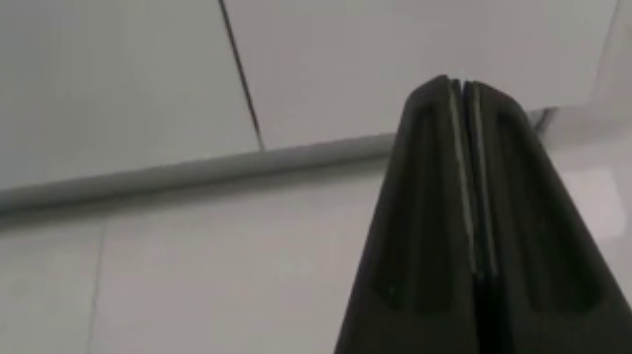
> Along the viewing direction, how far away is pixel (x=157, y=94) (inches)? Use a full sentence.
In this image, the depth of pixel (x=157, y=94) is roughly 27.4 inches.
> Along the viewing direction, how far away is pixel (x=57, y=48) (inches)? Use a full sentence.
In this image, the depth of pixel (x=57, y=48) is roughly 25.1 inches.
> Along the viewing direction, how far away is pixel (x=96, y=30) (inches)? Use a full sentence.
In this image, the depth of pixel (x=96, y=30) is roughly 24.6 inches.
> Along the viewing direction, how far away is pixel (x=290, y=325) (inches)? Use a full sentence.
In this image, the depth of pixel (x=290, y=325) is roughly 30.9 inches.
> Along the viewing direction, how far away is pixel (x=539, y=80) (inches)? Use a full sentence.
In this image, the depth of pixel (x=539, y=80) is roughly 29.5 inches.
> Along the viewing direction, how far away is pixel (x=535, y=44) (inches)? Use a full sentence.
In this image, the depth of pixel (x=535, y=44) is roughly 27.7 inches.
> Give the depth of pixel (x=261, y=82) relative to the camera. Answer in inches. Use a full sentence.
The distance from the camera to pixel (x=261, y=82) is 27.6 inches.
